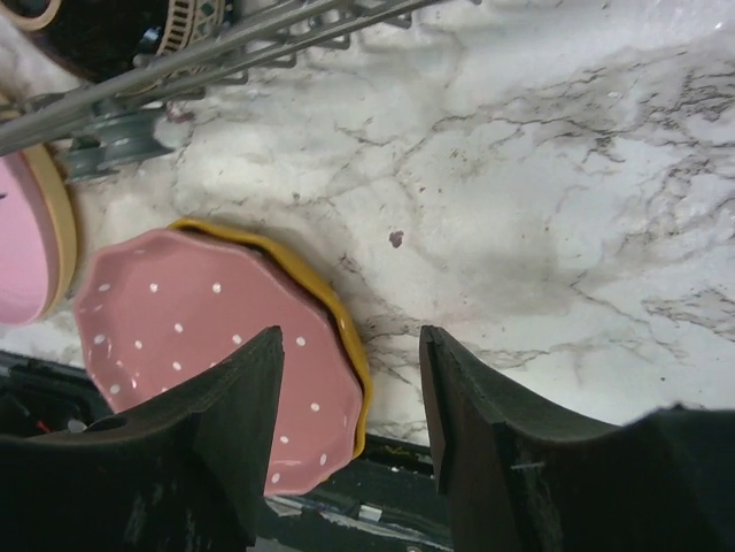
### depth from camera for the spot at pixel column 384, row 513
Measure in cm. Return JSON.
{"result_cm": 33.4}

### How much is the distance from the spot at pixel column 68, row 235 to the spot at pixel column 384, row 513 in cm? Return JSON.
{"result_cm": 29.7}

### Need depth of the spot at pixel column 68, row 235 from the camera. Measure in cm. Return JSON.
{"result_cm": 29.9}

